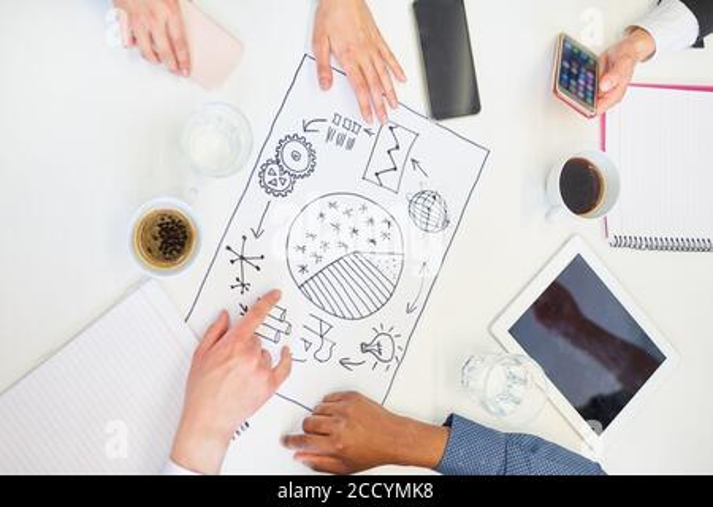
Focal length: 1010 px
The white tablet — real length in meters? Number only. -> 0.25
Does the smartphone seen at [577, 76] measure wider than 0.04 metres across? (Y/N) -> Y
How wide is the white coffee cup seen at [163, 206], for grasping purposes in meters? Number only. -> 0.09
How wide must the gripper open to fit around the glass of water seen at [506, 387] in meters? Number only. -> 0.09
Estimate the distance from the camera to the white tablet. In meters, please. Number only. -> 1.39
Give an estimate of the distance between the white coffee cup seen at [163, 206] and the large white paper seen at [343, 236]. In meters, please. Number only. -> 0.24
